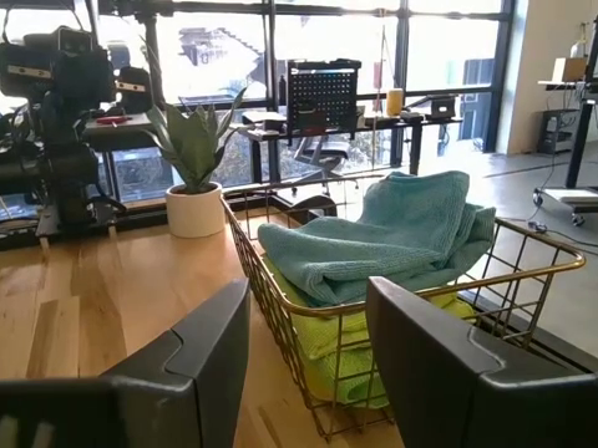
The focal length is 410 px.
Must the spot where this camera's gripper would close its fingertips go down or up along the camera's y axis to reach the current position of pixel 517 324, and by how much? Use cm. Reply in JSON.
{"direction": "down", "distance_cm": 7.4}

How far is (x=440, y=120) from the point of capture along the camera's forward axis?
3.211 meters

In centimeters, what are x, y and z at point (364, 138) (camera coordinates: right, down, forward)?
(56.9, -75.1, 361.9)

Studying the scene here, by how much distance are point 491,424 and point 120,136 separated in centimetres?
115.4

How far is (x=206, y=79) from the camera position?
3.914m

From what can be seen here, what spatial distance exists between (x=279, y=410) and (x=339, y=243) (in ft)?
0.482

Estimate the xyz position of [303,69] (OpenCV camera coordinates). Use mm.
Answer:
(23, -971, 2545)

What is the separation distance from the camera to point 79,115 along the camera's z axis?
21.69 inches

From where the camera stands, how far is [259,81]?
13.661 ft

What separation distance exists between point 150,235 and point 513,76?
5.888 m

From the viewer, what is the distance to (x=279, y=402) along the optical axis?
324 millimetres

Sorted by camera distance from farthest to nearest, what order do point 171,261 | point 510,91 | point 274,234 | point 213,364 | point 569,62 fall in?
point 510,91
point 569,62
point 171,261
point 274,234
point 213,364

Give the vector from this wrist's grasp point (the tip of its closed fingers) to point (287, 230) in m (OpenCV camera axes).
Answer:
(-0.016, -0.012, 0.299)

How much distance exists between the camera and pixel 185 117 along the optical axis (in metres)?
0.601

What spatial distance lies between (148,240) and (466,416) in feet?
2.195

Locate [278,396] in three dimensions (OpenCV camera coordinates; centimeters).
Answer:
(-1.7, 14.2, 33.2)

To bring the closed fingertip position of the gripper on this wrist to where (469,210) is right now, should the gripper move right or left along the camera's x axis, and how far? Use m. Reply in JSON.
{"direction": "right", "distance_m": 0.143}

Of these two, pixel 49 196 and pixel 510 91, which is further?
pixel 510 91

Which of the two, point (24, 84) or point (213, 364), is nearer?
point (213, 364)

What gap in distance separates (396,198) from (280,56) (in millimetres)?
4151

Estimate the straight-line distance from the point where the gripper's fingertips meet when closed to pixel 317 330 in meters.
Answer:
0.214

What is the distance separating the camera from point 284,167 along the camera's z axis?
11.292 feet

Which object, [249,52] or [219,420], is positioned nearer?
[219,420]

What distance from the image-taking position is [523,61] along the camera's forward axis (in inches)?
208.93

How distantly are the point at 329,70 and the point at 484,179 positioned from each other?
2746 mm

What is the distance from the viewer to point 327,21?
4.276 m

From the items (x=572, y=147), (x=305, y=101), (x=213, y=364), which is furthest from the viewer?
(x=572, y=147)
